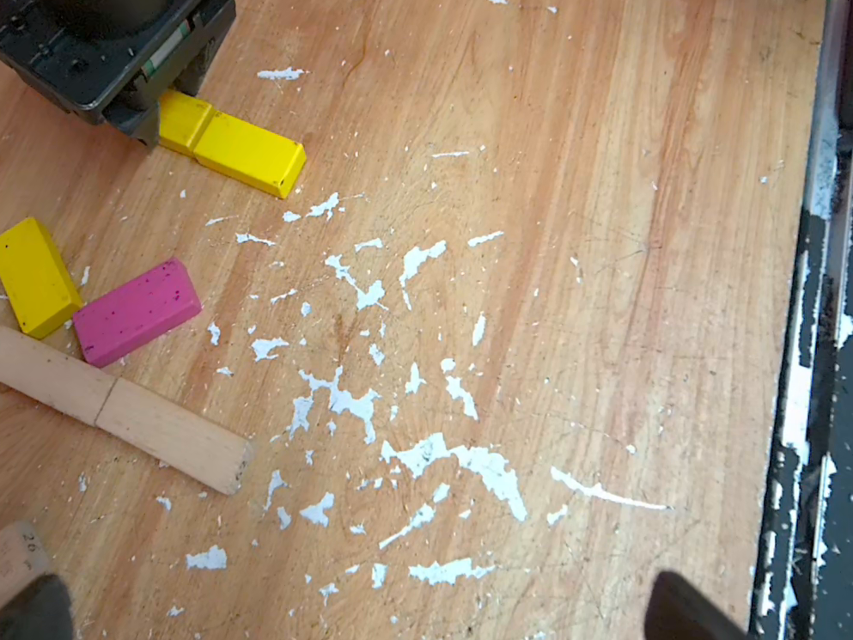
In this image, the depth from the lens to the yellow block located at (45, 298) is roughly 0.308 meters.
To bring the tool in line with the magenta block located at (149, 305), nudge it left.
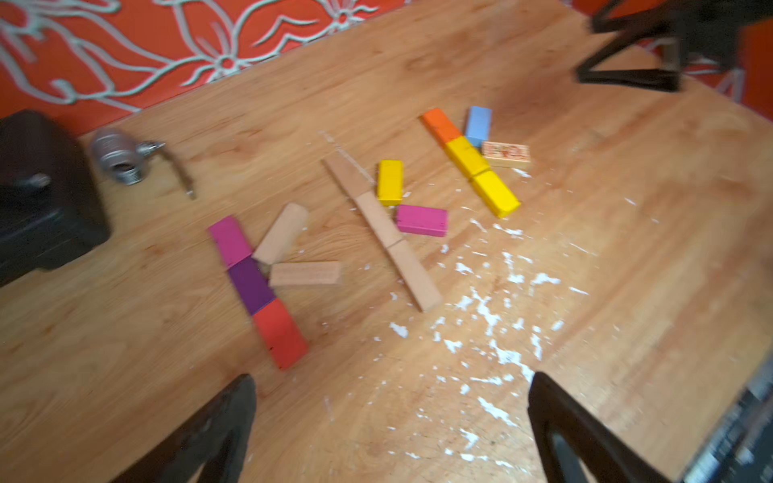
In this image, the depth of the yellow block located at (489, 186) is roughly 0.344 meters.
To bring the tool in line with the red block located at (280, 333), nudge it left.
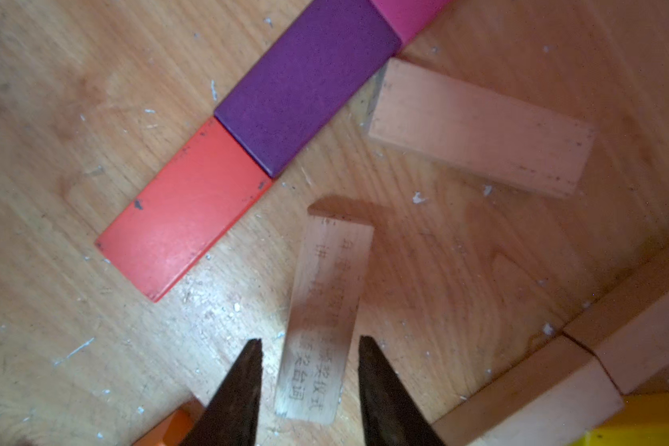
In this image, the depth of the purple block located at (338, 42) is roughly 0.086 meters.
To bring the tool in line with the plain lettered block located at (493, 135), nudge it right.
